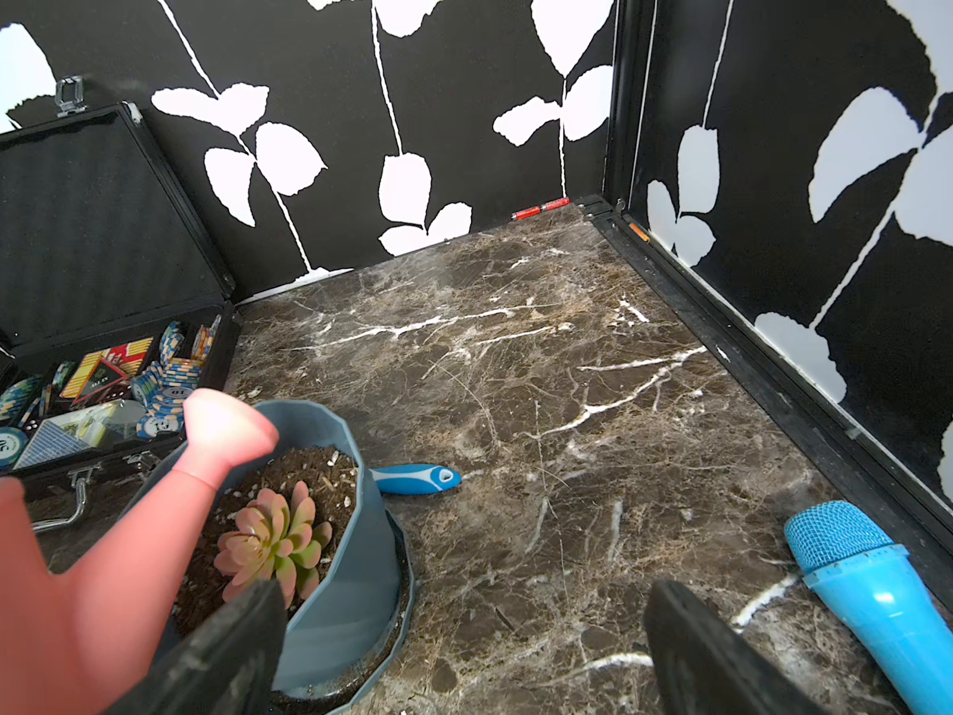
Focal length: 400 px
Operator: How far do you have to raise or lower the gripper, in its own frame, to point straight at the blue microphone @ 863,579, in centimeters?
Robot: down: 9.6 centimeters
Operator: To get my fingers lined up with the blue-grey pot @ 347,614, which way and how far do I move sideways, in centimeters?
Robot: left: 5.6 centimeters
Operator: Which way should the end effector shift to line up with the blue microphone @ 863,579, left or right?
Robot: right
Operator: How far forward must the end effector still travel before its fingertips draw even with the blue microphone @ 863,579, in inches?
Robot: 3.1 inches
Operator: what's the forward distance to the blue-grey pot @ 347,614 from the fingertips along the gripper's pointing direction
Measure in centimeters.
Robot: 6.3 centimeters
